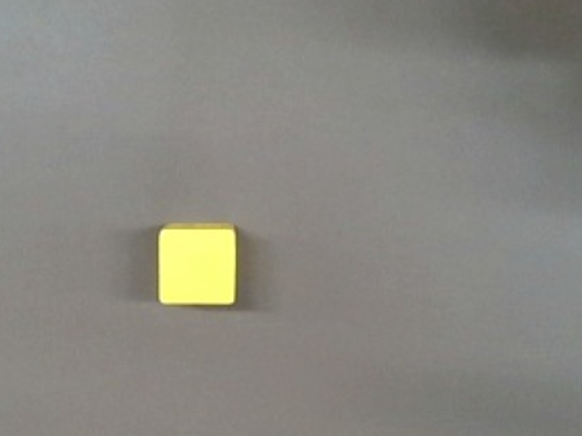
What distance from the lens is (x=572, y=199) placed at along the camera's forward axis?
59.5 centimetres

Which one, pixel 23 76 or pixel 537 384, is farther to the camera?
pixel 537 384

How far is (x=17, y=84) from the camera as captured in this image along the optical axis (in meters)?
0.559

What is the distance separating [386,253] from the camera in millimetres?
588

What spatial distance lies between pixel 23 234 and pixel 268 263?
178 millimetres

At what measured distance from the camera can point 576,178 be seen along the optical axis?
1.948ft

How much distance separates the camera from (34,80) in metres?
0.560

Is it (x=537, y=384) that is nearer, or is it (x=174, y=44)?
(x=174, y=44)

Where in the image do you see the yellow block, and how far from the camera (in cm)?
[197,268], 52.9 cm

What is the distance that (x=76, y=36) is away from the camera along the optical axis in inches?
22.03

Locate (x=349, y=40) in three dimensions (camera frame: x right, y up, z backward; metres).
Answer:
(0.038, 0.121, -0.574)

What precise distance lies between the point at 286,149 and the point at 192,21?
110mm

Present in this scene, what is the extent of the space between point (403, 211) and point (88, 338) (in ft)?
0.801

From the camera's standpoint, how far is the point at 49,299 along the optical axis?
0.572 m

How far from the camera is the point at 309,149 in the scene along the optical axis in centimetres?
57.8

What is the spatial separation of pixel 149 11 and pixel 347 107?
15.3 centimetres

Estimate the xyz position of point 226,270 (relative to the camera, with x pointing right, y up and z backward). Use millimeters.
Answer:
(-43, -34, -530)
